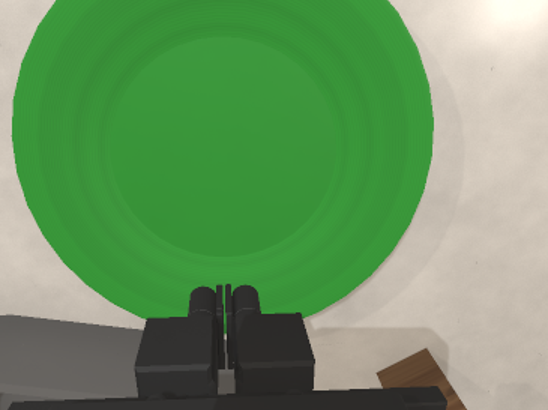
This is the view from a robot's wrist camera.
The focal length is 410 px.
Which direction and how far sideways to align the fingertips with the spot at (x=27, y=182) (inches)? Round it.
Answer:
5 left
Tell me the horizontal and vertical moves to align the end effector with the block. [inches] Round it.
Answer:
6 right / 6 down
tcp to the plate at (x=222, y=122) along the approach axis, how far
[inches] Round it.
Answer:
5
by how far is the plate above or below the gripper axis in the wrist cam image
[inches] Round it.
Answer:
2 up
